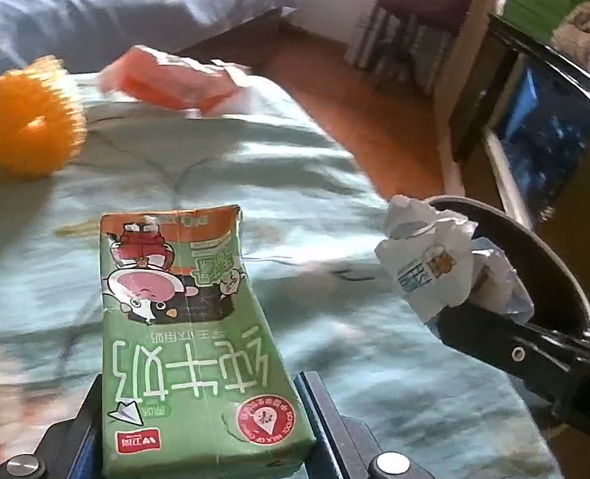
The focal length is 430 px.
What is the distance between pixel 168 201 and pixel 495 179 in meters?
0.952

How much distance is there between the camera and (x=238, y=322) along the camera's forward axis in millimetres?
112

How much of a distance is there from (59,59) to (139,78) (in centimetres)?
36.2

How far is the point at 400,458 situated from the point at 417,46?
99.21 inches

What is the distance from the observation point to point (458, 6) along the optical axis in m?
1.790

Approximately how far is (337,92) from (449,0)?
0.778 m

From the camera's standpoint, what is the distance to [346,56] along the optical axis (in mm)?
2353

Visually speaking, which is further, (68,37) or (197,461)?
(68,37)

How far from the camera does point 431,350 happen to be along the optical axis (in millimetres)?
211

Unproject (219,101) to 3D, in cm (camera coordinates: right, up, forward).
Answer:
(-5.0, 9.8, 29.3)

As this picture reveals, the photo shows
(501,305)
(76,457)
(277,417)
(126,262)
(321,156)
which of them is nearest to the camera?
(76,457)

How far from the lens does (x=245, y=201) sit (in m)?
0.255

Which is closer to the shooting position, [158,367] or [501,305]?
[158,367]

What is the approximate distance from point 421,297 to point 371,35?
7.835 feet

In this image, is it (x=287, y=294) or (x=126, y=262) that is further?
(x=287, y=294)

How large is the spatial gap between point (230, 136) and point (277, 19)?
1569 mm

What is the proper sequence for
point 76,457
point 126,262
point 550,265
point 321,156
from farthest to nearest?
point 550,265
point 321,156
point 126,262
point 76,457

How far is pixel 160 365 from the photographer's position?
98 mm

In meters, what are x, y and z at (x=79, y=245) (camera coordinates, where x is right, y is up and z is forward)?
(-0.104, -0.002, 0.192)

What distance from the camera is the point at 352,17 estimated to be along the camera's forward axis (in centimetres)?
233.1

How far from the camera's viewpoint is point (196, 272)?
0.397ft

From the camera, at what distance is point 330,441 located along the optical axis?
0.290ft

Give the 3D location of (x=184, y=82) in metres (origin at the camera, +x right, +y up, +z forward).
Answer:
(-0.075, 0.115, 0.292)
